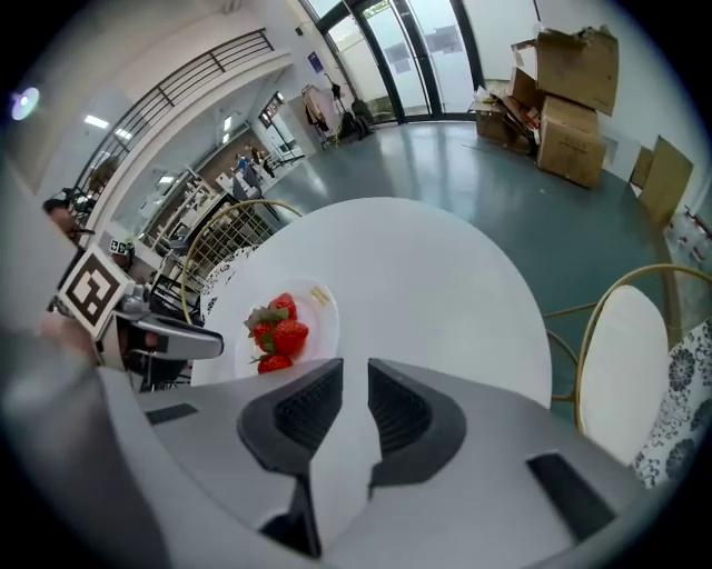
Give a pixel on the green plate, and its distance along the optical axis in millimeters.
There isn't a green plate in this view.

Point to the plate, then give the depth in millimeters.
(319, 322), 169 millimeters

